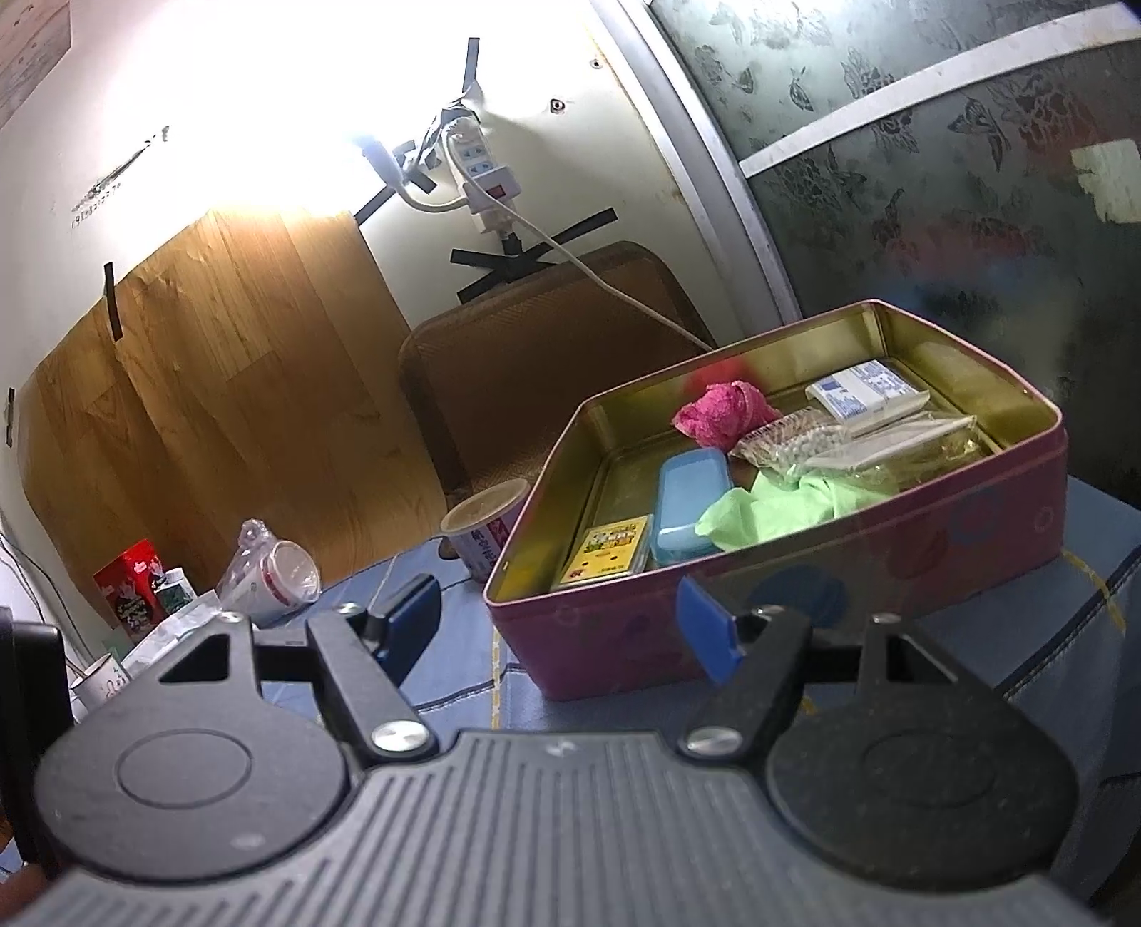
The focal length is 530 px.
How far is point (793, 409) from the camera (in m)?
0.437
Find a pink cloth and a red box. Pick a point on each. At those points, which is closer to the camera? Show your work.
Pink cloth: pixel (721, 414), depth ~ 38.7 cm
Red box: pixel (132, 582), depth ~ 53.9 cm
Compare the depths: 38.7 < 53.9
Answer: pink cloth
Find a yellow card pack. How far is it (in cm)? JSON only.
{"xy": [607, 553], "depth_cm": 33.5}
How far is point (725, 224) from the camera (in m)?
0.627
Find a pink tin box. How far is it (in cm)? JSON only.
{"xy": [821, 571], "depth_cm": 19.3}
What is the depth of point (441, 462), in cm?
66.3
